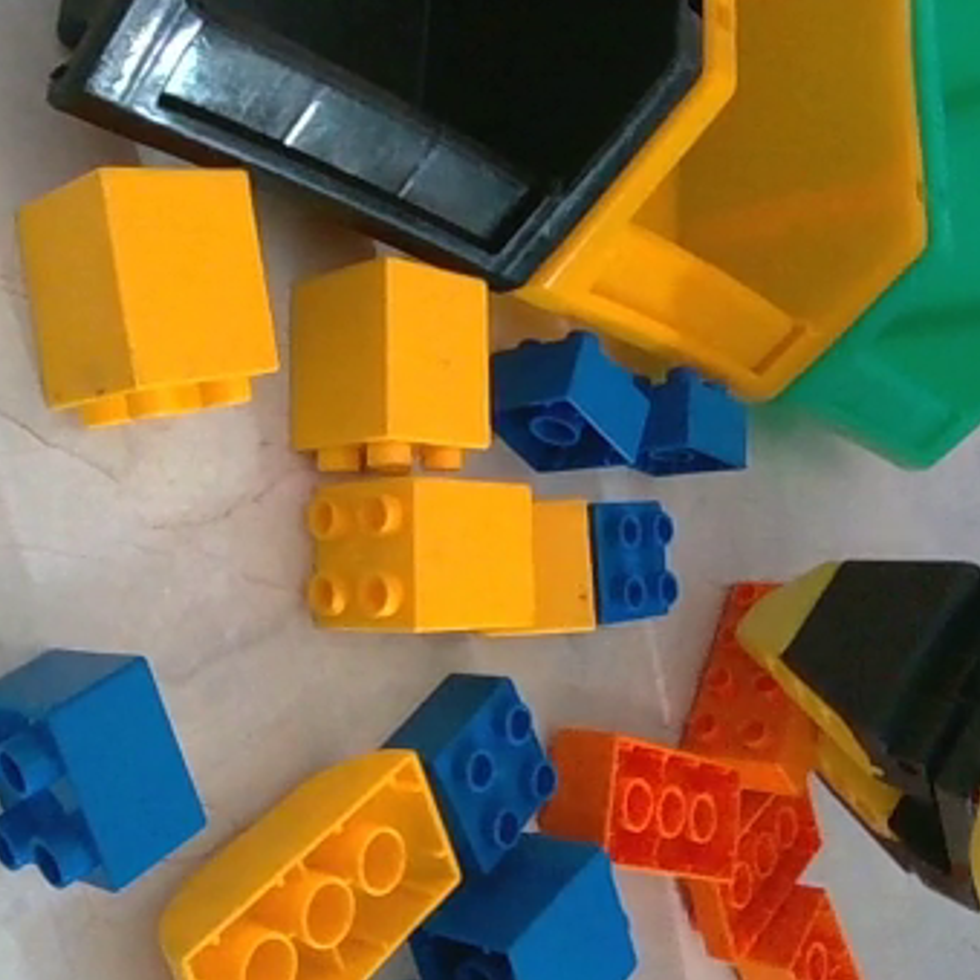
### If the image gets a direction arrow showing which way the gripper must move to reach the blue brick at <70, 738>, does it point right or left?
Left.

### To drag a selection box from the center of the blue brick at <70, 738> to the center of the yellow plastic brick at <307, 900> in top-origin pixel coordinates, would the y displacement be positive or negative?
Positive.

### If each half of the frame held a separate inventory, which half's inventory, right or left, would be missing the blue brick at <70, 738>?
Right.

